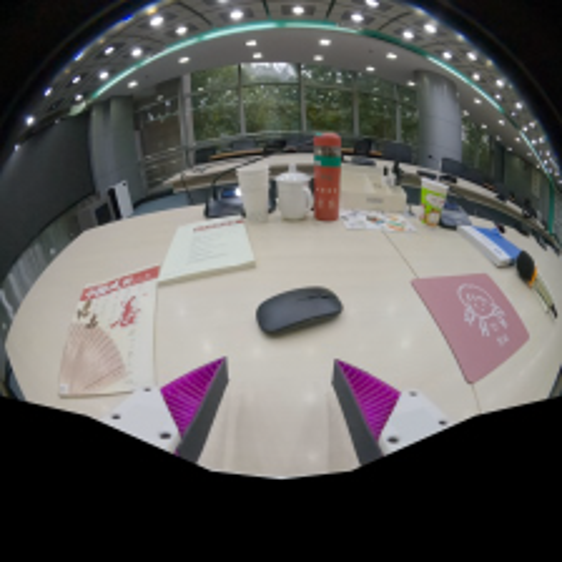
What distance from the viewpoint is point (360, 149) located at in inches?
97.52

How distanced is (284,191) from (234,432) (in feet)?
1.589

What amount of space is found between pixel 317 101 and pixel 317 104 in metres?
0.072

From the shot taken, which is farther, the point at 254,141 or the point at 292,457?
the point at 254,141

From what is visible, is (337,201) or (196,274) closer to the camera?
(196,274)

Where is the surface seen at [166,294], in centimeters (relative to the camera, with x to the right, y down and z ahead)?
(-19.2, 2.4, 33.3)

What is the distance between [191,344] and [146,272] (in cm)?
23.1

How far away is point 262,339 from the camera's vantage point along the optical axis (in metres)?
0.258

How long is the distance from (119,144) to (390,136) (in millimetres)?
6482

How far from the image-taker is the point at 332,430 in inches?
6.47

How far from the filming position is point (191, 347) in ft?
0.819

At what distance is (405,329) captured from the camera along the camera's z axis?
251 millimetres

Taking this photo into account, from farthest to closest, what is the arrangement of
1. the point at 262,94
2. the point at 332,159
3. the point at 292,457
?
the point at 262,94 > the point at 332,159 > the point at 292,457

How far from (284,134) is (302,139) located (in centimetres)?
243.2

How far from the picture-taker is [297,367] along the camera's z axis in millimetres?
225

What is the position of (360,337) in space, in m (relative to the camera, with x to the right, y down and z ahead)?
(0.096, 0.070, 0.251)

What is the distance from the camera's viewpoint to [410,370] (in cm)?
20.4

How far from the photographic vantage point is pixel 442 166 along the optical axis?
249.2 centimetres

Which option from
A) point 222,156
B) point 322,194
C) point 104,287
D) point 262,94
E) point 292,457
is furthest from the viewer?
point 262,94

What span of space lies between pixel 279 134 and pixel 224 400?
5.327 meters

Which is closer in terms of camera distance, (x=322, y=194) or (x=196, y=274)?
(x=196, y=274)

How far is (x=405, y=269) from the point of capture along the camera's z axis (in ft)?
1.175

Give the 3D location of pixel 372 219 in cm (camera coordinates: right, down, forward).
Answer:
(24.9, -16.6, 54.8)
